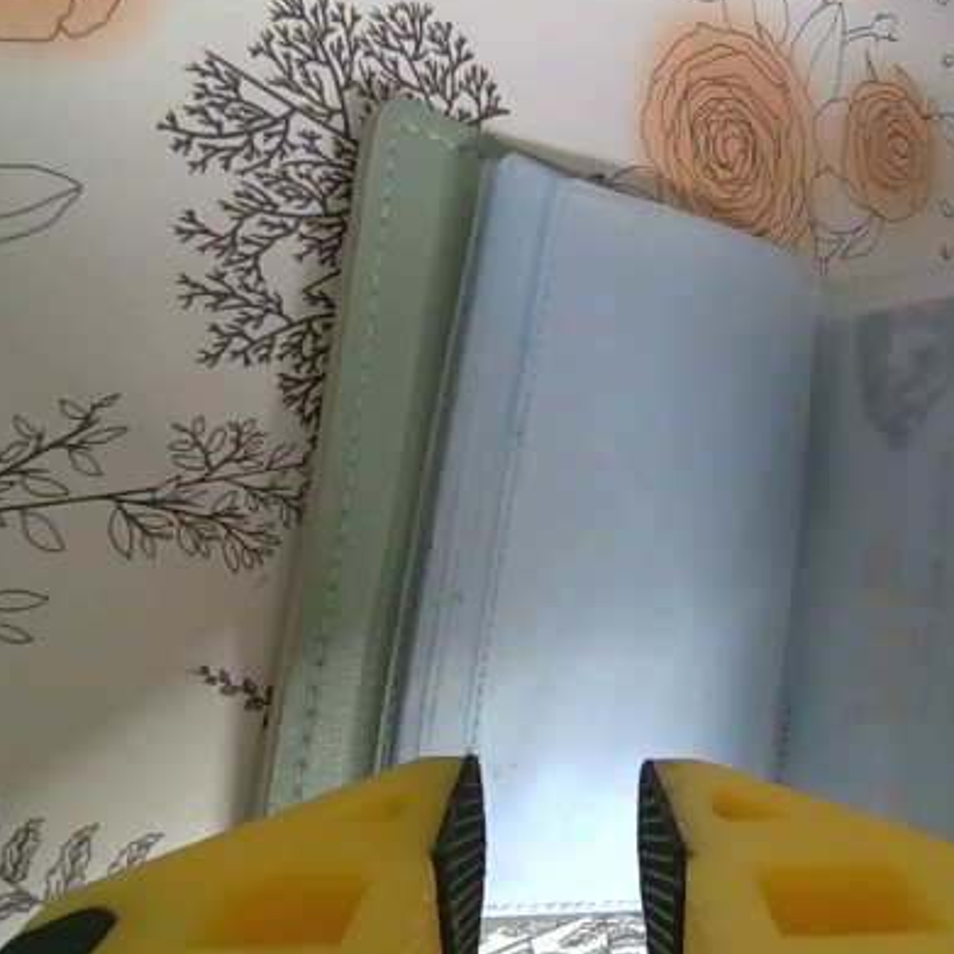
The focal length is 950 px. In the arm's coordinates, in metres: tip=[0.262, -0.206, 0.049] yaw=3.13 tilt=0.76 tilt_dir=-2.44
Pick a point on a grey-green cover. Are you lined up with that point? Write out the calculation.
Grey-green cover: at (420, 169)
Where the gripper would land if lowered vertically: (424, 734)
Gap right in the image ≈ 0.003 m
Gap up in the image ≈ 0.072 m
Image right, in the arm's axes = (cos(yaw), sin(yaw)) = (cos(3.13), sin(3.13)) = (-1.000, 0.012)
Image up, in the arm's axes = (-sin(yaw), cos(yaw)) = (-0.012, -1.000)
Move = gap right × image right + gap up × image up = 0.003 × (-1.000, 0.012) + 0.072 × (-0.012, -1.000) = (-0.004, -0.072) m
Goal = tip + move = (0.262, -0.206) + (-0.004, -0.072) = (0.258, -0.278) m
Length of the move = √((-0.004)² + (-0.072)²) = 0.072 m
Lined up (within 0.02 m)? 0.072 ≥ 0.02, so no
